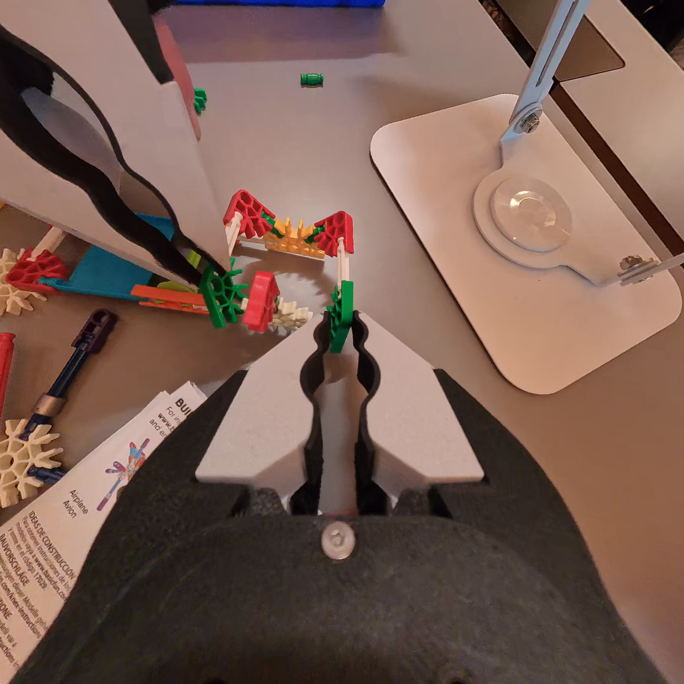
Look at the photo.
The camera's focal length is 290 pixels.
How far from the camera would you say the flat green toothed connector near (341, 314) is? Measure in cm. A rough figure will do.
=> The camera is 14 centimetres from the flat green toothed connector near (341, 314).
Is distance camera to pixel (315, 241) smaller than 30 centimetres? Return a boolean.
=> true
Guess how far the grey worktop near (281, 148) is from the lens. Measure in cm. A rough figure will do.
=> Around 21 centimetres.
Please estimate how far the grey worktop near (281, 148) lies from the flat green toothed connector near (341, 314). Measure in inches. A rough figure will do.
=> 6 inches or so.
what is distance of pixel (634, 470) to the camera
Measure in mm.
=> Somewhere near 175 millimetres.
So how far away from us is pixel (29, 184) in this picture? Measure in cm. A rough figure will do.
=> 9 centimetres.
